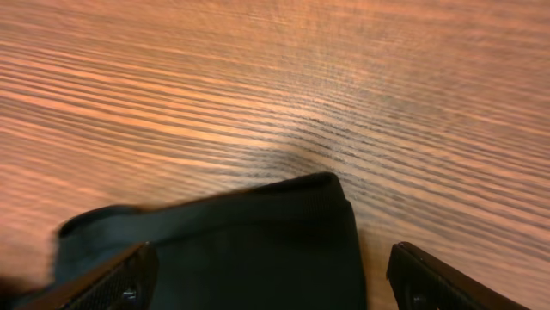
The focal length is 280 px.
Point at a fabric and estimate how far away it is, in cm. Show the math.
Position in the image: (256, 246)
Edges: (58, 241), (357, 241)
Span in pixels = 357 - 58 = 299 px
True span ≈ 16.0 cm
Depth = focal length · true span / span in pixels = 280 · 16.0 / 299 = 15.0 cm
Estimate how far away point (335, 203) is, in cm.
13.8
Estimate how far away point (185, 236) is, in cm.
14.5
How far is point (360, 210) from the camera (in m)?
0.139
